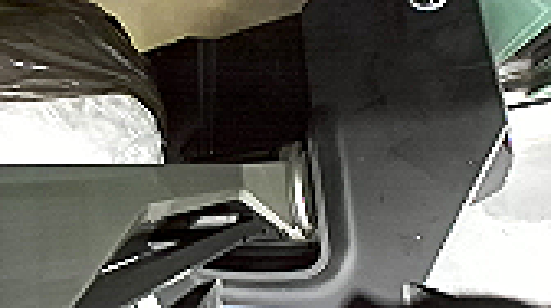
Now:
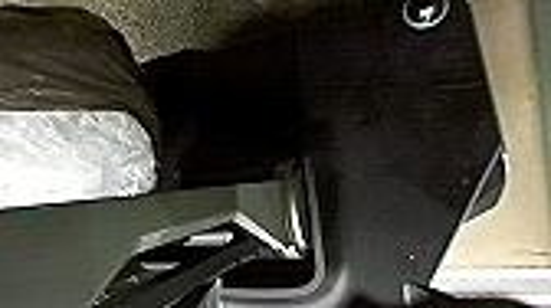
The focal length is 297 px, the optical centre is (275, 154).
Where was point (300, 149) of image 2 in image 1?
[304, 132]
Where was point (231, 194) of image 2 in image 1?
[236, 172]
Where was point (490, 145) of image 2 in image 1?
[496, 126]
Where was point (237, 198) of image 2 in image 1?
[243, 177]
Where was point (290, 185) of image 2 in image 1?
[295, 167]
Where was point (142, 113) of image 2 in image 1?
[146, 96]
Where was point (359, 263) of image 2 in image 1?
[364, 246]
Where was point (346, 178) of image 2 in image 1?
[350, 162]
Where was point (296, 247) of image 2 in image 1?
[301, 229]
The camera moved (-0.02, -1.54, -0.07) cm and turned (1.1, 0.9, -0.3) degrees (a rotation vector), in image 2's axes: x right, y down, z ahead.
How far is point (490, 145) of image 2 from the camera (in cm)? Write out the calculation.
Match in image 1: (496, 126)
Lens distortion: small
Without the rotation = (496, 126) rotated by (-1.1, -0.9, 0.3) degrees = (489, 133)
Parallax in y = 133 - 145 = -12 px
Pixels from centre = 133 - 154 = -21 px
Depth = (focal length × move down - pixels from centre × move ahead) / parallax = (297 × (-1.54) - (-21) × (-0.07)) / (-12) = (-457.38 - 1.47) / (-12) = -458.85 / (-12) = 38.2 cm
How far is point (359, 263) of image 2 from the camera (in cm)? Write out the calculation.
Match in image 1: (364, 246)
Lens distortion: small
Without the rotation = (364, 246) rotated by (-1.1, -0.9, 0.3) degrees = (359, 252)
Parallax in y = 252 - 263 = -11 px
Pixels from centre = 252 - 154 = 98 px
Depth = (focal length × move down - pixels from centre × move ahead) / parallax = (297 × (-1.54) - 98 × (-0.07)) / (-11) = (-457.38 - (-6.86)) / (-11) = -450.52 / (-11) = 41.0 cm
